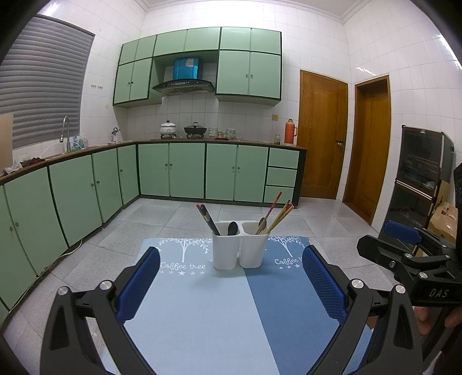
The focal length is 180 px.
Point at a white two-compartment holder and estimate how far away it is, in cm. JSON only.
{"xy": [247, 246], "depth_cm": 45.2}
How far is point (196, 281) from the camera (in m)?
0.419
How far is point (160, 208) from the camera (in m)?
1.997
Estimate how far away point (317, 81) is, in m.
2.071
